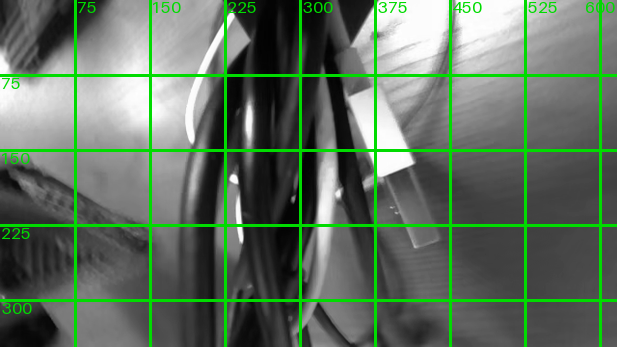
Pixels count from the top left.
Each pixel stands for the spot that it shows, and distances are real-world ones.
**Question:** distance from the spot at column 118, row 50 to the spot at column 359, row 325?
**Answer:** ~14.5 inches.

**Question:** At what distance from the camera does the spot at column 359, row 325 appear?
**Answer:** ~8.5 inches.

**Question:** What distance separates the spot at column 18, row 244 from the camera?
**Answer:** ~5.8 inches.

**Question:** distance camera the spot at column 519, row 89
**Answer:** ~6.3 inches.

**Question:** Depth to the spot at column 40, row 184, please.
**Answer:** ~6.6 inches.

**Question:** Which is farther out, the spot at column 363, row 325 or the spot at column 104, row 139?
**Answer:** The spot at column 104, row 139.

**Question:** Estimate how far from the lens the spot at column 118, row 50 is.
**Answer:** ~13.5 inches.

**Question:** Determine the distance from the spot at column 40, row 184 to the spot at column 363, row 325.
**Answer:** ~8.4 inches.

